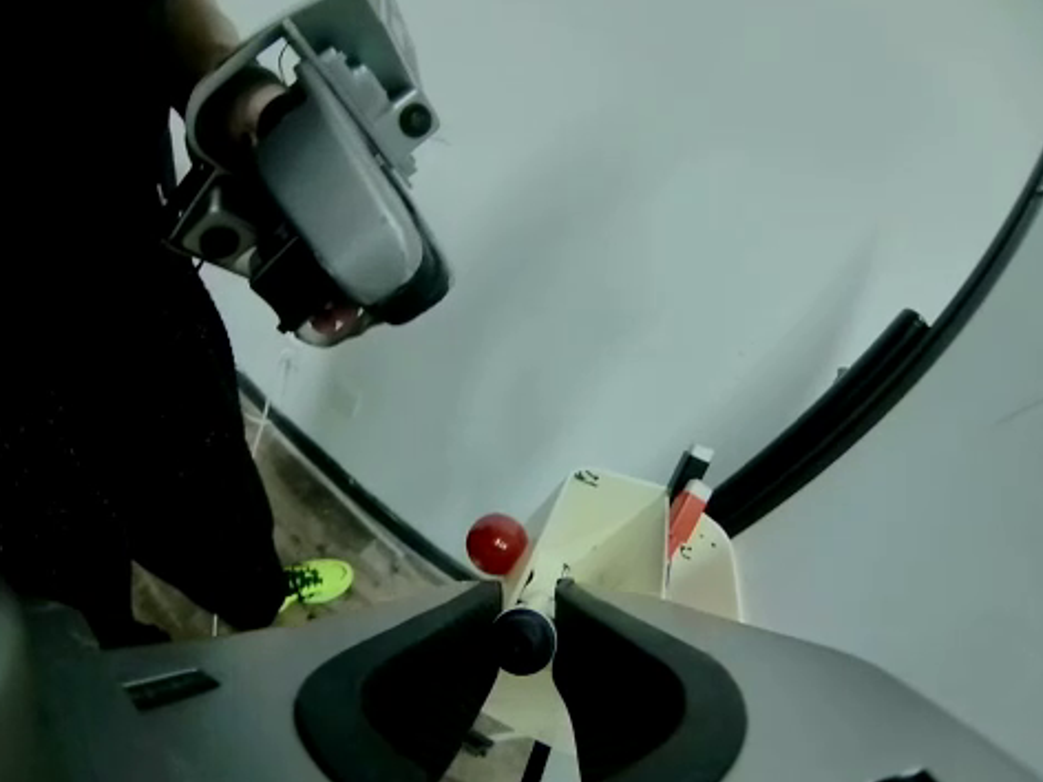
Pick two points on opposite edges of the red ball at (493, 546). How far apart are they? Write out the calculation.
Real span ≈ 2.9 cm
Endpoints: (475, 565), (518, 521)
Apparent span = √((518 - 475)² + (565 - 521)²) = 62 px
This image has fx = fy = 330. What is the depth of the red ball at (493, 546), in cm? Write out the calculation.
Depth = focal length · real span / apparent span = 330 · 2.9 / 62 = 15.4 cm
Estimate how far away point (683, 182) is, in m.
0.440
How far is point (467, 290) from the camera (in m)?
0.623
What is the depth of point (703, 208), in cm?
44.7
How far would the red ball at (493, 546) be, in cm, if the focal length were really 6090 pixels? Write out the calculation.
Depth = focal length · real span / apparent span = 6090 · 2.9 / 62 = 284.9 cm
